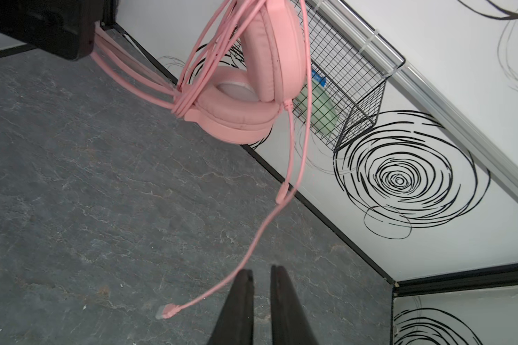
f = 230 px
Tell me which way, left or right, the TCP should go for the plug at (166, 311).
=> left
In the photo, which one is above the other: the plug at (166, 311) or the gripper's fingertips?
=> the gripper's fingertips
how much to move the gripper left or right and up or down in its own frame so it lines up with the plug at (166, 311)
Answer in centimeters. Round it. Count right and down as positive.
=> (-16, 34)
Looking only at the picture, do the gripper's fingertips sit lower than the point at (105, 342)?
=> no
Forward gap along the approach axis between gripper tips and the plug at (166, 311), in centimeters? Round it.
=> 18
